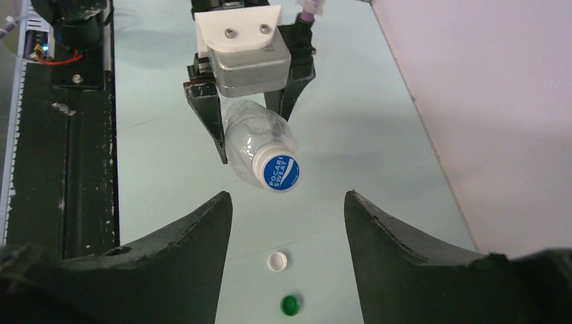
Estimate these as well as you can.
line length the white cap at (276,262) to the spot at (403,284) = 17 inches.
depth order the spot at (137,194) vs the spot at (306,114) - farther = The spot at (306,114).
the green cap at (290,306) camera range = 18 inches.
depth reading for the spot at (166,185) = 18 inches.
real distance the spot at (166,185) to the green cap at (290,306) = 11 inches.
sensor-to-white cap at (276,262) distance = 19 inches.
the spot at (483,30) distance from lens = 25 inches.
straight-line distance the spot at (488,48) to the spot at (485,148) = 9 inches.
